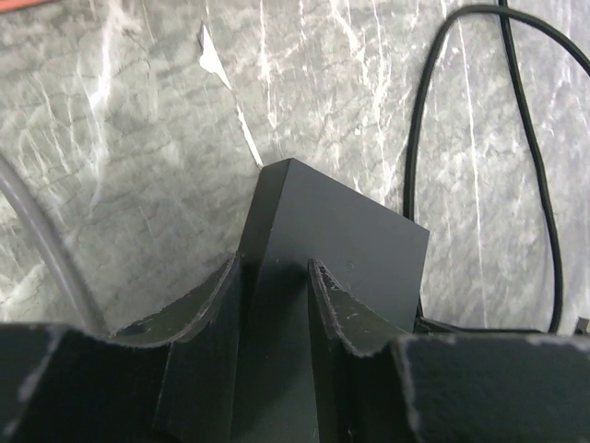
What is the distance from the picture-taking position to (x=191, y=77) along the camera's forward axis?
0.509 feet

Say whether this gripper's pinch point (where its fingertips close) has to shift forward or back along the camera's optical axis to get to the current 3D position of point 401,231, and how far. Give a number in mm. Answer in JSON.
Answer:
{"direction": "forward", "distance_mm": 39}

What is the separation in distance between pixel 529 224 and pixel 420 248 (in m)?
0.198

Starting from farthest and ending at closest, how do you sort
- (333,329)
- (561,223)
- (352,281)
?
(561,223)
(352,281)
(333,329)

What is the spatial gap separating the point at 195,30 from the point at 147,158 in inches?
2.44

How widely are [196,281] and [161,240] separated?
0.074 ft

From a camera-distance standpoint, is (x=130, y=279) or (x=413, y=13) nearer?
(x=130, y=279)

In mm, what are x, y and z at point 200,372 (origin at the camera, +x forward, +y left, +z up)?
(81, 21, -34)

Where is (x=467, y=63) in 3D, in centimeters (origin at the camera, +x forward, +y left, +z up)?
(28.2, -13.7, 12.7)

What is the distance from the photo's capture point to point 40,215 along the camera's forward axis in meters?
0.123

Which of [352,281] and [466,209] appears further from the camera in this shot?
[466,209]

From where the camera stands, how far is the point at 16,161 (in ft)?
0.392

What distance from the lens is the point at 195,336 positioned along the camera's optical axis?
76 millimetres

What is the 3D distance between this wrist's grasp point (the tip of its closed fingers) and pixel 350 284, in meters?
0.039

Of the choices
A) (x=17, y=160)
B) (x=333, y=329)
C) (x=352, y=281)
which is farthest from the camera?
(x=352, y=281)

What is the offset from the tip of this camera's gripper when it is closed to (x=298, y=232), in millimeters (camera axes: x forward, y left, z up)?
(4, -8, 14)

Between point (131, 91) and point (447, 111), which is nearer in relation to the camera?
point (131, 91)

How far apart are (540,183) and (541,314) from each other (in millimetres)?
124

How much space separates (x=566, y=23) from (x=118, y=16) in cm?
48.3

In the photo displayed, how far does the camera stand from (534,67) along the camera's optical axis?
351 millimetres

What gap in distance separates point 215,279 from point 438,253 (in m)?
0.181

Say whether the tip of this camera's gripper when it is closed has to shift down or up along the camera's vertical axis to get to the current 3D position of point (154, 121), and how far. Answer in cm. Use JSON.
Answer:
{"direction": "up", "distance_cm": 5.9}

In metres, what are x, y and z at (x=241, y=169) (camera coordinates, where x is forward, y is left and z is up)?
(0.166, 0.024, 0.025)

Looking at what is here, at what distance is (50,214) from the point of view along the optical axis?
0.124m

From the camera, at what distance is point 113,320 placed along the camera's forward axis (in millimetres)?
134

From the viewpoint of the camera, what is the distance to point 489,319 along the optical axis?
28.1 cm

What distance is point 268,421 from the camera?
14.3 centimetres
